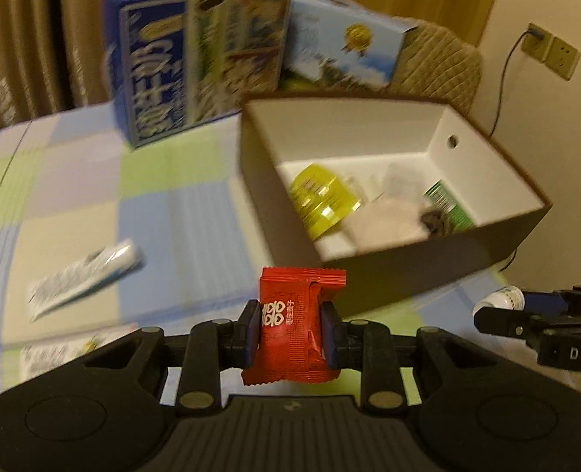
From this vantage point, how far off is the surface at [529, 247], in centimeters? 73.9
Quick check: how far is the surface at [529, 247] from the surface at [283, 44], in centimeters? 82.2
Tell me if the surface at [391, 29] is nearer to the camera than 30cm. no
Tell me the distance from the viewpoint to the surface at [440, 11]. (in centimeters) 60.8
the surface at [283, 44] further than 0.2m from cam yes
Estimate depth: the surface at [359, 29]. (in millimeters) 443
